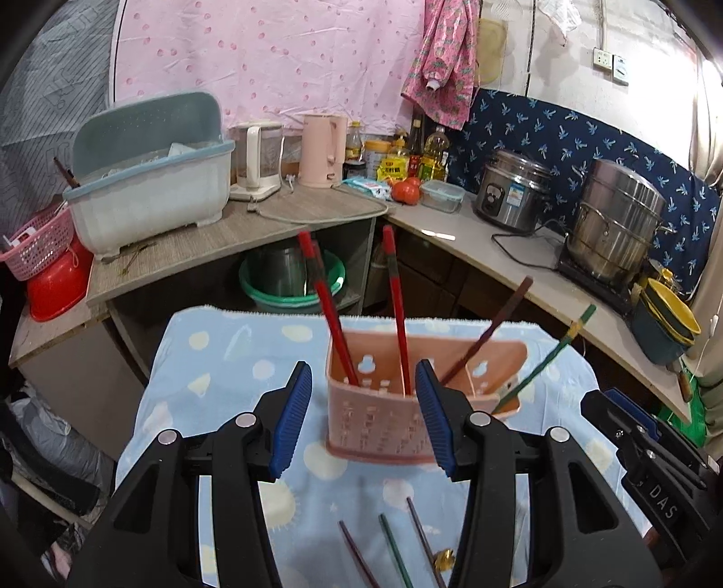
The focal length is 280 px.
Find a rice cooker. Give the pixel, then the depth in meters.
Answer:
(515, 190), 0.754 meters

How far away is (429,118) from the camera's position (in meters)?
1.055

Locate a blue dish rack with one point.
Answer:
[149,181]

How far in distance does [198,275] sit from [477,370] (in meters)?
0.862

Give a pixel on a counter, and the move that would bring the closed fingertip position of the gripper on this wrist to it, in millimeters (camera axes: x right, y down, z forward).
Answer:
[217,235], offset (-307, -158, 394)

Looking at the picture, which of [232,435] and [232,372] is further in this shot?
[232,372]

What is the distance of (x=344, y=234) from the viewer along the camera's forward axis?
3.018 feet

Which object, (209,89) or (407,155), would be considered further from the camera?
(407,155)

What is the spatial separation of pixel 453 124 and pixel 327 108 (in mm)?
566

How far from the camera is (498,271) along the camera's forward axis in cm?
60.9

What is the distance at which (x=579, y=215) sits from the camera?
59.3 cm

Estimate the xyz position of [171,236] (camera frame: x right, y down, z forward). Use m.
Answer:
(-0.427, -0.127, 0.506)

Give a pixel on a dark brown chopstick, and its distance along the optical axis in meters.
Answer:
(493, 326), 0.228 meters

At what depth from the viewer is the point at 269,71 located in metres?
0.619

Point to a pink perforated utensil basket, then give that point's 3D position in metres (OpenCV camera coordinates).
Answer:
(384,425), at (0.019, 0.113, 0.219)

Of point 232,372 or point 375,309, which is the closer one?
point 232,372

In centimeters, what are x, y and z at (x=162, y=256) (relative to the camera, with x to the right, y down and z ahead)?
(-39.2, -7.3, 44.2)

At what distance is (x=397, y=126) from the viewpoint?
1.067m

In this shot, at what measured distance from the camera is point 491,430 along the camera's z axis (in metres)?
0.069

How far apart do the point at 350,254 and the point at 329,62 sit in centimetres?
71.7

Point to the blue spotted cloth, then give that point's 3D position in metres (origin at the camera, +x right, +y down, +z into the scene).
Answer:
(217, 362), at (-0.199, 0.094, 0.337)

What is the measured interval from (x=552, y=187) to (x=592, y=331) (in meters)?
0.708

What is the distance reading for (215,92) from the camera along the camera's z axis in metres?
0.541
